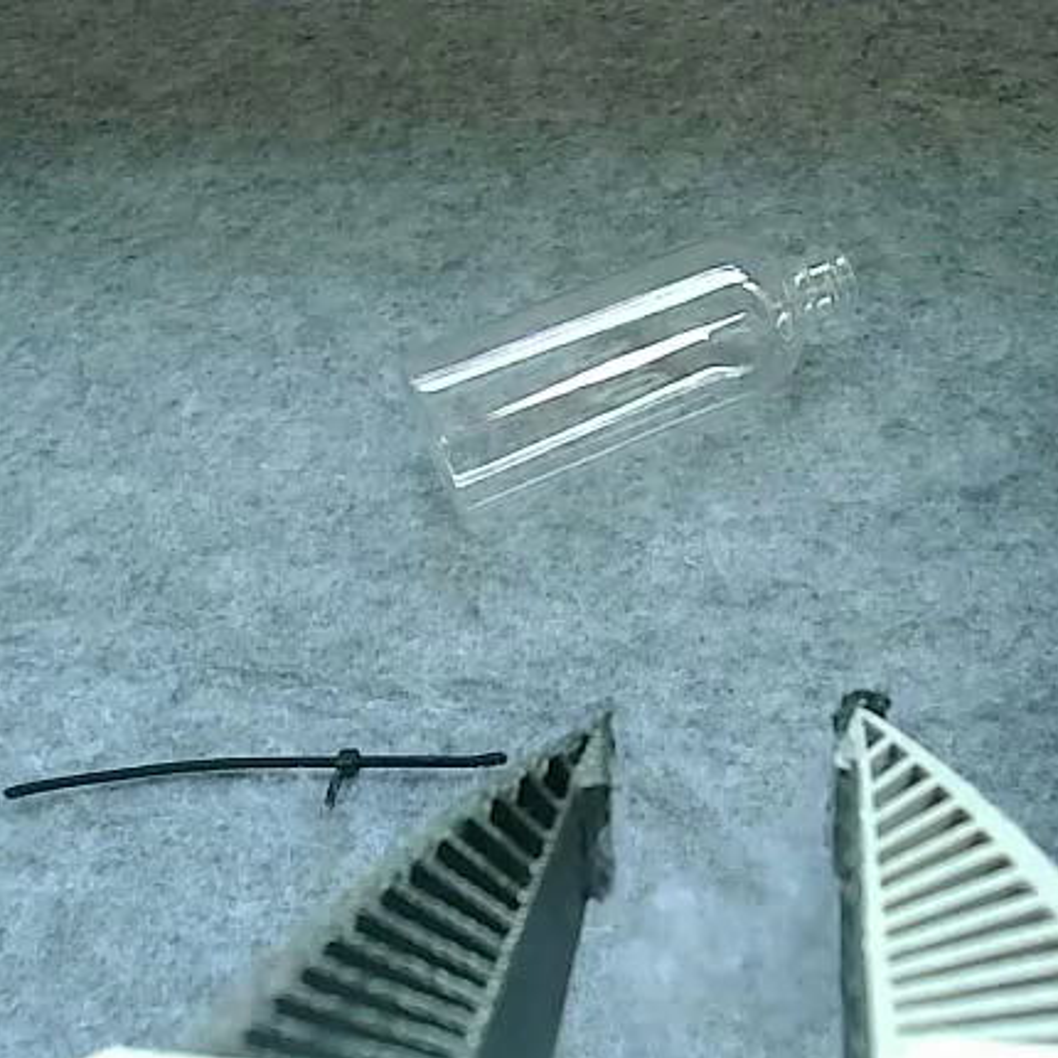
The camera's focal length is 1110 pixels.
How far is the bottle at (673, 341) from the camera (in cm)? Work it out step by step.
Physical size ~ 12.1 cm
Edges: (432, 435), (852, 273)
Size in pixels = sqrt((852 - 432)**2 + (435 - 273)**2) = 450 px
Depth = focal length * physical size / size in pixels = 1110 * 12.1 / 450 = 29.8 cm
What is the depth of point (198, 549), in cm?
27.3
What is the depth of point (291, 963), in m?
0.092
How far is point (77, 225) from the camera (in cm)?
34.7
